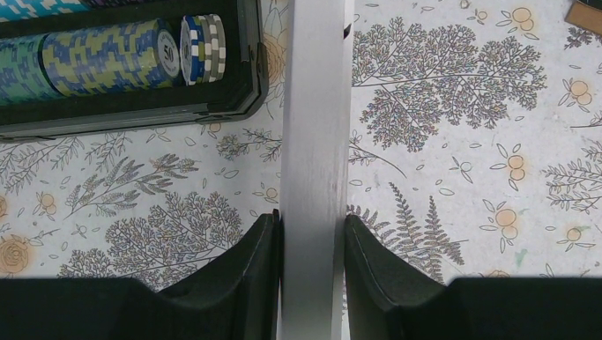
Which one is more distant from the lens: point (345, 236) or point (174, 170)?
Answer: point (174, 170)
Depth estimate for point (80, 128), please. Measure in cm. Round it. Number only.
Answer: 25
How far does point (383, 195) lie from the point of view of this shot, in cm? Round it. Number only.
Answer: 25
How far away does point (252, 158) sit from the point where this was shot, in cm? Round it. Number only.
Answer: 27
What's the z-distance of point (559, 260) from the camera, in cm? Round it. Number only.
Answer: 23
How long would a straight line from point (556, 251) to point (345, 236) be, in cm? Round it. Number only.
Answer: 19
